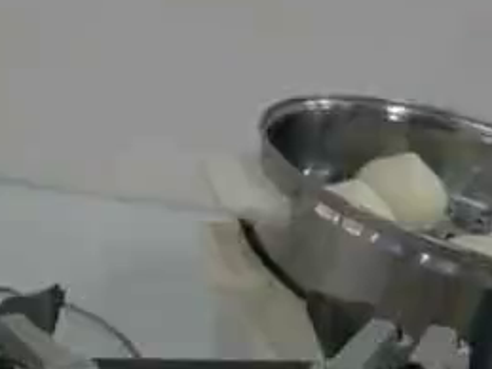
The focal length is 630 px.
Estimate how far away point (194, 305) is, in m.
0.61
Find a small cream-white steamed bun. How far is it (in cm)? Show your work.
Position in the image: (399, 177)
Opposite edges: (379, 158), (440, 222)
Size in the image = √((440 - 379)² + (222 - 158)²) = 88 px
Physical size ≈ 6.7 cm
Depth = focal length · physical size / size in the image = 630 · 6.7 / 88 = 48.0 cm
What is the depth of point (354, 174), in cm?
55.2
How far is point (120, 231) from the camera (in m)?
0.72
